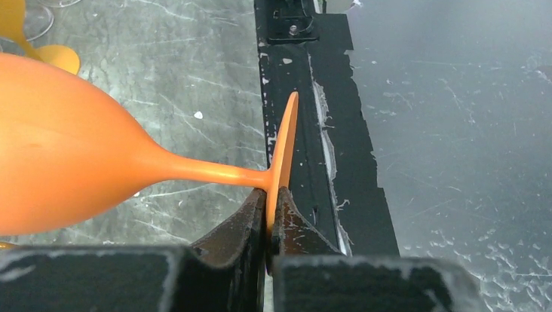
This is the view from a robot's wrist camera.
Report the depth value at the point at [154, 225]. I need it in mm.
That's 314 mm.

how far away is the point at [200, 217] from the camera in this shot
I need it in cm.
31.8 cm or so.

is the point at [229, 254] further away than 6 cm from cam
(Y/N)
Y

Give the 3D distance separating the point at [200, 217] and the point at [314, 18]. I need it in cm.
Straight line: 29.2 cm.

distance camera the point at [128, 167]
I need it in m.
0.129 m from the camera.

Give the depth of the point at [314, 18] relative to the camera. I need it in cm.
Looks like 42.6 cm.

